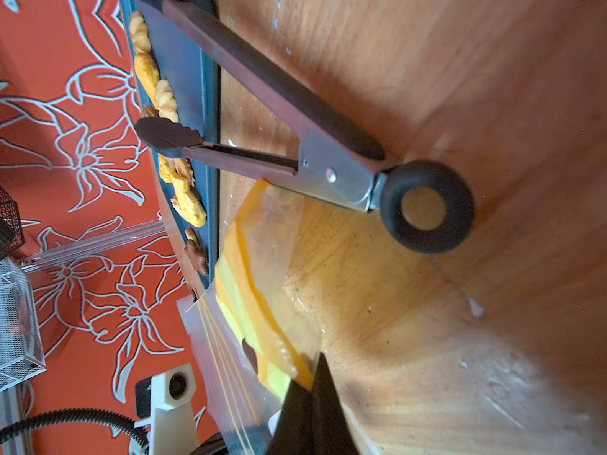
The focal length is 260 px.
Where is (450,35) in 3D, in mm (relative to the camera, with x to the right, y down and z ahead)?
(35, -43, 59)

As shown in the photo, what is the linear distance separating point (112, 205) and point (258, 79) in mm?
900

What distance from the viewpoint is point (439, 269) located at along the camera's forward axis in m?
0.08

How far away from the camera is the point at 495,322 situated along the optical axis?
0.07 m

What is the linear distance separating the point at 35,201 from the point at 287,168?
0.88 metres

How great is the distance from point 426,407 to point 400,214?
0.269ft

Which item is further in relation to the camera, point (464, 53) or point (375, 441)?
point (375, 441)

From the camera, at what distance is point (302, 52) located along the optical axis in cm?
10.2

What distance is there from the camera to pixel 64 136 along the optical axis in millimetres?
587

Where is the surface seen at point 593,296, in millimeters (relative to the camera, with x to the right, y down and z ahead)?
(62, 14, 53)

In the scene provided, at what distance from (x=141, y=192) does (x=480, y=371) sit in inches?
36.78

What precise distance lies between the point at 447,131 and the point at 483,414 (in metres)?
0.09

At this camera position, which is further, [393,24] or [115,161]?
[115,161]

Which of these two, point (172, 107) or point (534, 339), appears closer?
point (534, 339)

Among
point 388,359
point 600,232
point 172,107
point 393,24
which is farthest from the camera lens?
point 172,107

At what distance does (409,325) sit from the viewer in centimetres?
9.9

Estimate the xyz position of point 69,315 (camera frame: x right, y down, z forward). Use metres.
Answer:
(-0.669, 0.234, 0.767)

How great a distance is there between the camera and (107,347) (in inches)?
29.63

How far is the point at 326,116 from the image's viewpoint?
0.08 meters

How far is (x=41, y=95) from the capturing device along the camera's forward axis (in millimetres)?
512

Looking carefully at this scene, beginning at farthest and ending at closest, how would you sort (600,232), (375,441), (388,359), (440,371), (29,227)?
(29,227), (375,441), (388,359), (440,371), (600,232)

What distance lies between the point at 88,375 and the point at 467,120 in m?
0.98

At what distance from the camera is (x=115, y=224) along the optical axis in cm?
86.7
